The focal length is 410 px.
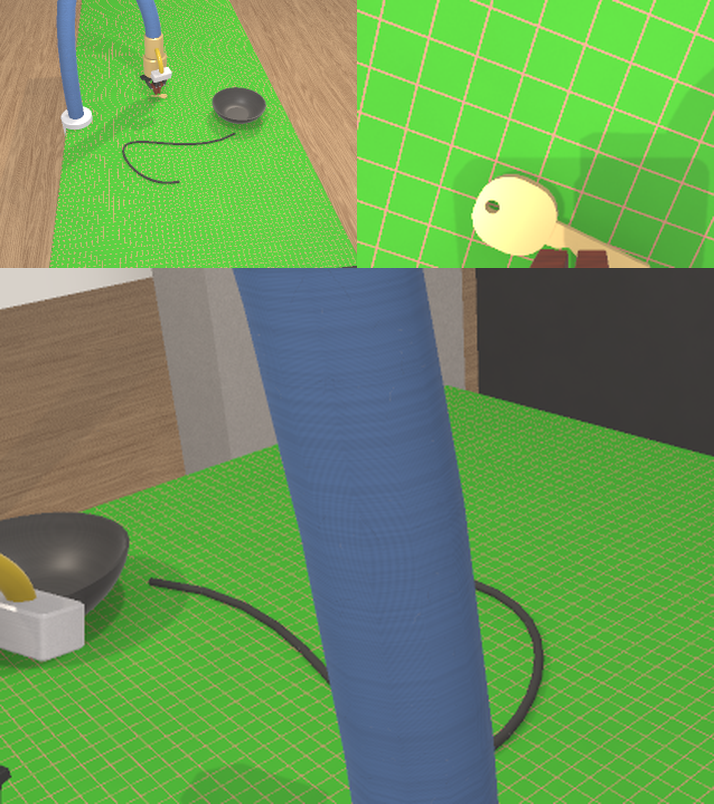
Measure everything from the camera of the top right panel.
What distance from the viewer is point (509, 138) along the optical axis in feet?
0.364

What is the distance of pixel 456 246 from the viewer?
0.120 meters

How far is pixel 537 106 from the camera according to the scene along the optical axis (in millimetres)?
108

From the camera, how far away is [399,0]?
109 millimetres

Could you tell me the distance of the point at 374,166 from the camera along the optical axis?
4.71 inches

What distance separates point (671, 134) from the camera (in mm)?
102

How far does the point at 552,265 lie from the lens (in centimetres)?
9.5
